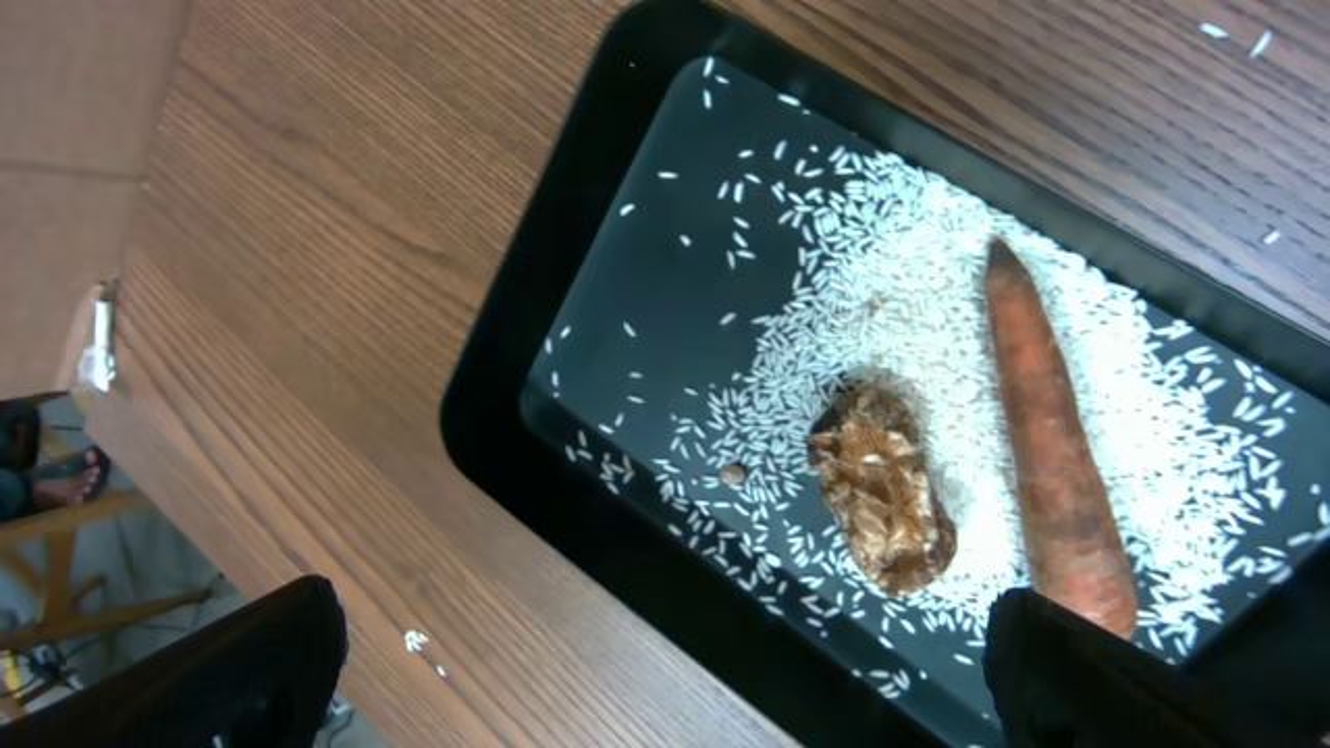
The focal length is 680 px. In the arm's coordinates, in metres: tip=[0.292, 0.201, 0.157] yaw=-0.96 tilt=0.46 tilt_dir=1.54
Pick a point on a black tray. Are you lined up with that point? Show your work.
Black tray: pixel (759, 655)
Spot straight below the gripper: (822, 405)
Offset right in the image: about -0.019 m
Offset up in the image: about -0.100 m
Image right, in the arm's axes = (cos(yaw), sin(yaw)) = (cos(-0.96), sin(-0.96)) = (0.574, -0.819)
Image up, in the arm's axes = (-sin(yaw), cos(yaw)) = (0.819, 0.574)
Move = offset right * image right + offset up * image up = -0.019 * (0.574, -0.819) + (-0.100) * (0.819, 0.574) = (-0.093, -0.042) m
New position = tip + move = (0.292, 0.201) + (-0.093, -0.042) = (0.199, 0.159) m
Length of the move = sqrt((-0.093)^2 + (-0.042)^2) = 0.102 m
Lined up (within 0.02 m)? 0.102 >= 0.02, so no
